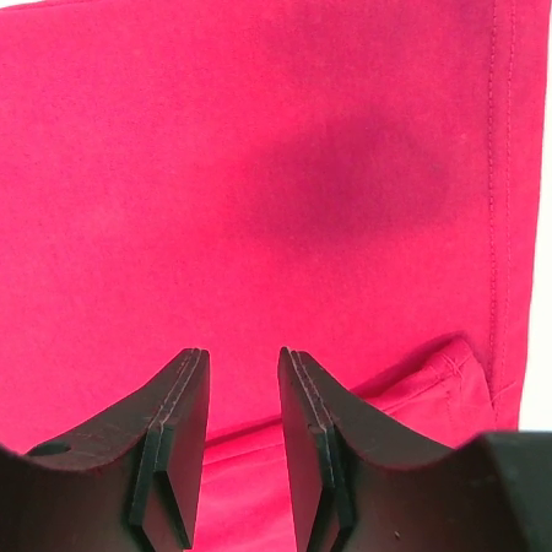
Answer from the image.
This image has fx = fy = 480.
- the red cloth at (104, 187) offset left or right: 5 cm to the left
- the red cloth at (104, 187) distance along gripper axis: 7 cm
